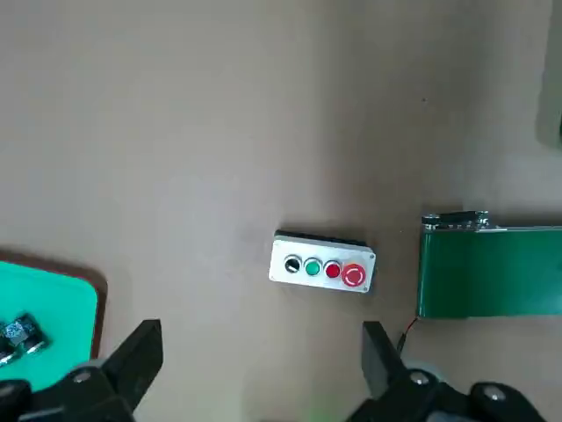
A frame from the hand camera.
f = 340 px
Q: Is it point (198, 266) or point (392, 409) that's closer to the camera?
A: point (392, 409)
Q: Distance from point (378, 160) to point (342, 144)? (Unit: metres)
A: 0.068
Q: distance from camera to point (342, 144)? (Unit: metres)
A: 0.589
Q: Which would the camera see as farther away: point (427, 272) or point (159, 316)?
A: point (159, 316)
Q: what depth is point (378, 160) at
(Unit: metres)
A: 0.594
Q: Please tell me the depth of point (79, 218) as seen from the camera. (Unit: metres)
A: 0.618
